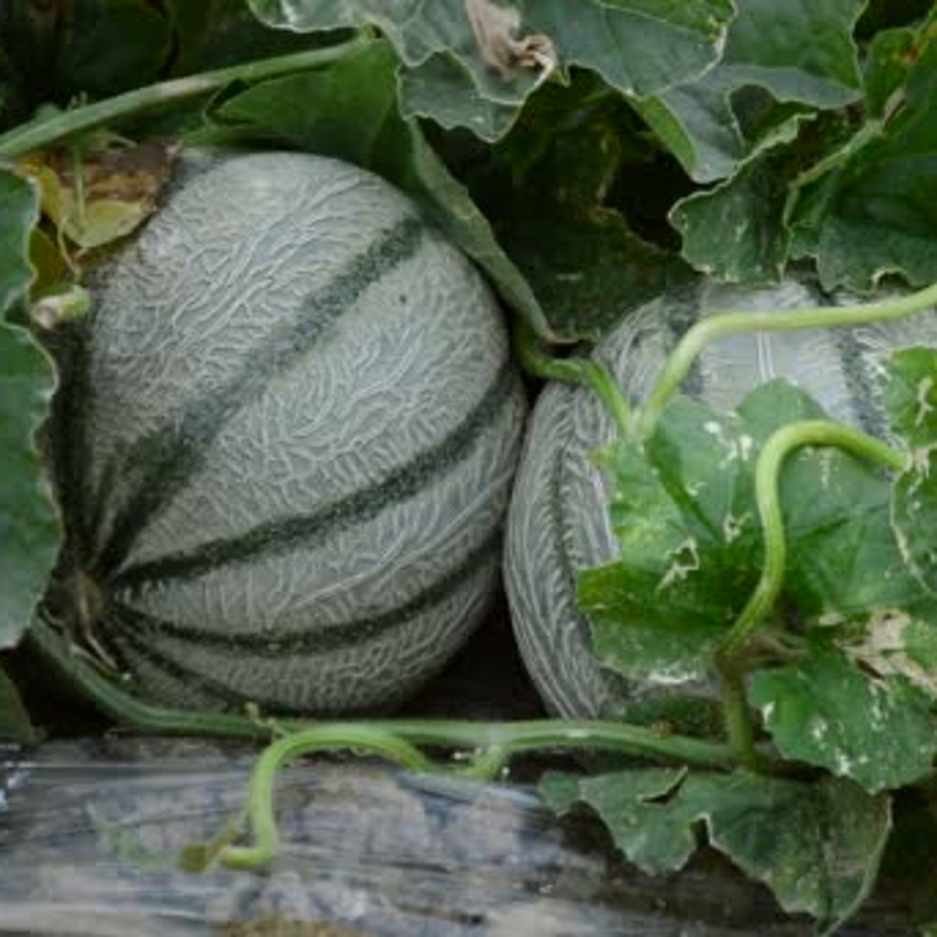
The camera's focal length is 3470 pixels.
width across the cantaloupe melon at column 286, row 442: 15.8 centimetres.
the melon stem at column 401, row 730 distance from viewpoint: 93.6 centimetres.
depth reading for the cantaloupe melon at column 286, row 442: 98.2 centimetres.
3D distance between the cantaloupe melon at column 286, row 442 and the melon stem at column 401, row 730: 9.7 centimetres.
